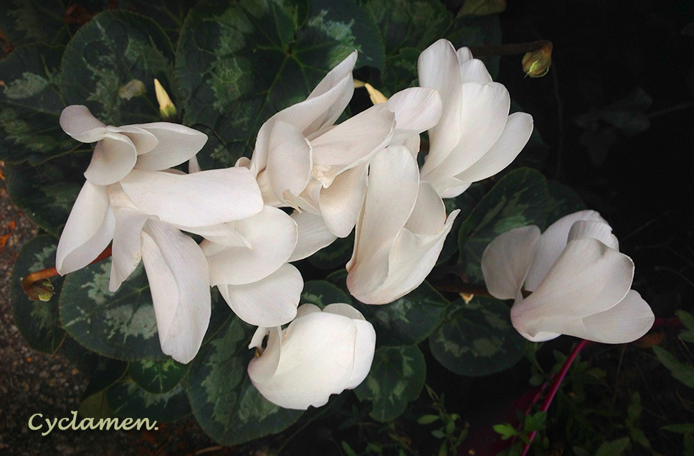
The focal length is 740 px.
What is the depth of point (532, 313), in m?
0.273
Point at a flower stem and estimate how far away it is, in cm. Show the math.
Pixel: (52, 273)
Edges: (21, 286), (110, 250)
Apparent span = sqrt((110 - 21)**2 + (286 - 250)**2) = 96 px
Actual span ~ 3.6 cm
Distance from the camera = focal length * actual span / apparent span = 740 * 3.6 / 96 = 27.8 cm
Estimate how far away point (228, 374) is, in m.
0.370
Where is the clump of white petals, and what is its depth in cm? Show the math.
Pixel: (153, 217)
Edges: (86, 108), (200, 345)
Apparent span = sqrt((200 - 86)**2 + (345 - 108)**2) = 263 px
Actual span ~ 8.1 cm
Distance from the camera = focal length * actual span / apparent span = 740 * 8.1 / 263 = 22.8 cm
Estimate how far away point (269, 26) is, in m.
0.339
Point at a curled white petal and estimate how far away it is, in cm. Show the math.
Pixel: (176, 289)
Edges: (165, 224), (189, 360)
Apparent span = sqrt((189 - 165)**2 + (360 - 224)**2) = 138 px
Actual span ~ 4.4 cm
Distance from the camera = focal length * actual span / apparent span = 740 * 4.4 / 138 = 23.6 cm
